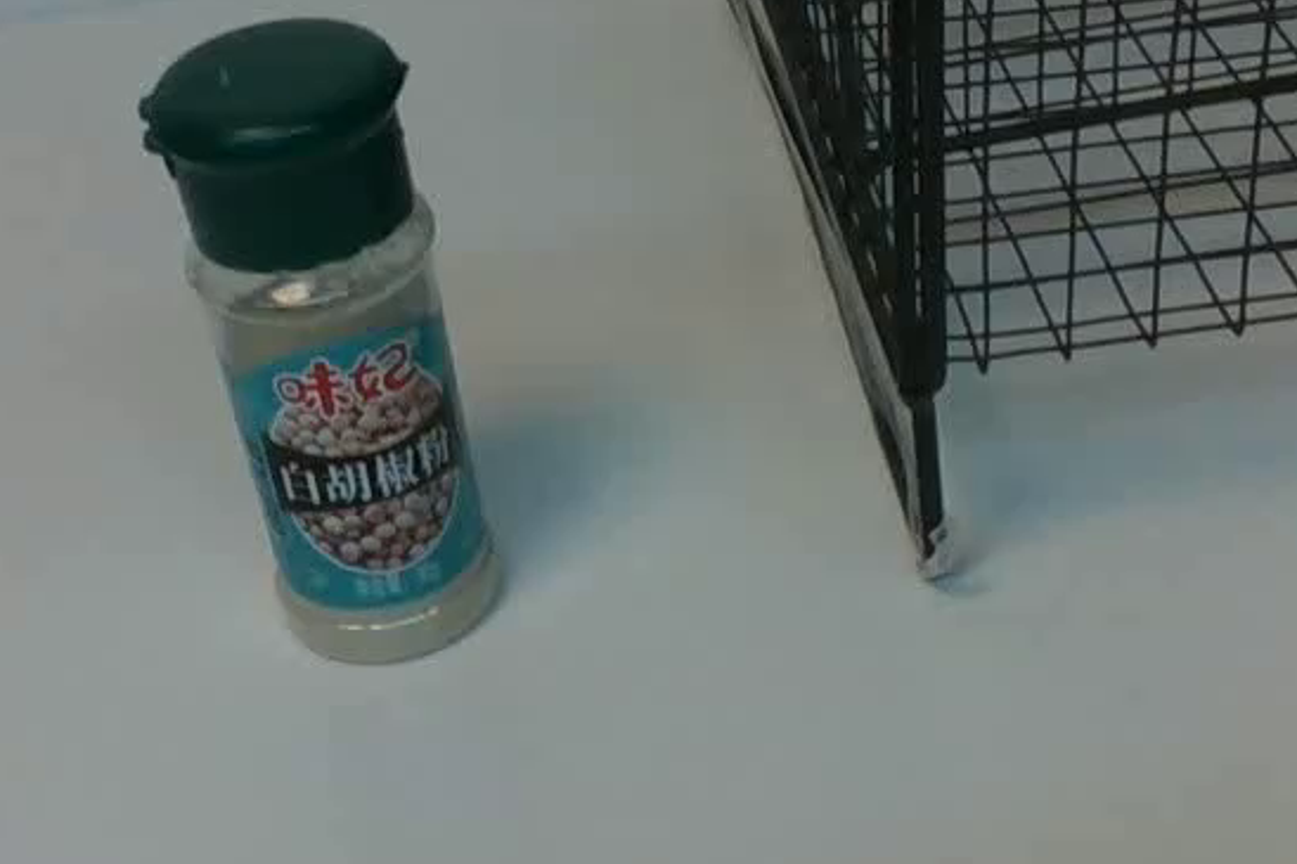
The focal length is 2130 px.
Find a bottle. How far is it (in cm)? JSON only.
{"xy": [330, 344], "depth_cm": 32.1}
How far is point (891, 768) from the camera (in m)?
0.330
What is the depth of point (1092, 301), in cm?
41.5
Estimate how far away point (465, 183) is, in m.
0.484
